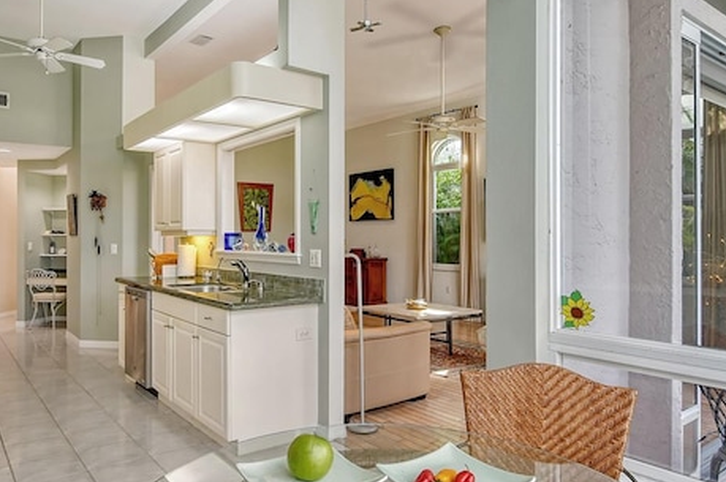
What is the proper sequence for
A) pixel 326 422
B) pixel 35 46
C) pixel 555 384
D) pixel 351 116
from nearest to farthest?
pixel 555 384 → pixel 326 422 → pixel 35 46 → pixel 351 116

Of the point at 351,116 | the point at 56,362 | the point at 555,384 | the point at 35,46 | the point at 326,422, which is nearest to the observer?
the point at 555,384

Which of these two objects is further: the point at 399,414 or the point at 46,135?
the point at 46,135

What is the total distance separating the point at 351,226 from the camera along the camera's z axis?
1051 centimetres

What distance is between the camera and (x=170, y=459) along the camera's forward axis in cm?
323

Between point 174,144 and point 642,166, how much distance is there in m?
4.14

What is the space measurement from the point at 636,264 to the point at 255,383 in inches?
88.4

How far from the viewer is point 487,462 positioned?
165 centimetres

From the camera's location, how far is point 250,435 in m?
3.40

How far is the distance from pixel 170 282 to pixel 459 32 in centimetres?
403

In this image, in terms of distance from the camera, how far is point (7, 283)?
872 centimetres

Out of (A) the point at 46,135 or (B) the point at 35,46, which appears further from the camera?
(A) the point at 46,135

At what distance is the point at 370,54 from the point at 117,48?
3017mm

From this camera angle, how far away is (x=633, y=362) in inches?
87.6

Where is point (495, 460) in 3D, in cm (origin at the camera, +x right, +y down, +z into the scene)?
(39, 65, 166)

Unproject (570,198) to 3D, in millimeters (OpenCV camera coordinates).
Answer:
(889, -185, 2451)

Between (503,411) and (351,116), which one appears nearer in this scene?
(503,411)

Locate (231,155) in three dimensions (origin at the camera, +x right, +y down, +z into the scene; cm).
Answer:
(-122, -79, 494)

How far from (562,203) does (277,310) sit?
74.6 inches

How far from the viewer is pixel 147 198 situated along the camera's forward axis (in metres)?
6.49

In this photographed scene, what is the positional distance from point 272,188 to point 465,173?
14.9 feet

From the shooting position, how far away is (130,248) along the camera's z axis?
20.9ft

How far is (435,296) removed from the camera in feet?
29.1
